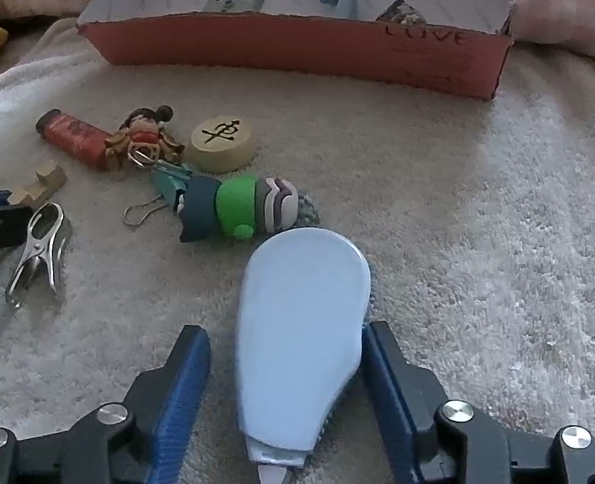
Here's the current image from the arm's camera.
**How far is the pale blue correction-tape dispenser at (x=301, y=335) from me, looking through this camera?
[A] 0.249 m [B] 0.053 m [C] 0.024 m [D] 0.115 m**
D

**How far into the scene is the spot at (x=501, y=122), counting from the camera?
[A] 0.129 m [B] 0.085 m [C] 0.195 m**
C

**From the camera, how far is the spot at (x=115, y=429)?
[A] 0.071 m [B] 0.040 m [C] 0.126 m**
A

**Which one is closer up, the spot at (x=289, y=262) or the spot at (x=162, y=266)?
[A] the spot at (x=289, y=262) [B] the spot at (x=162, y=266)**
A

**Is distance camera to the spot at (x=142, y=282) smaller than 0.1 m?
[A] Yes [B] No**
B

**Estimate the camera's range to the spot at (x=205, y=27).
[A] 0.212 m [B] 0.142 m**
A

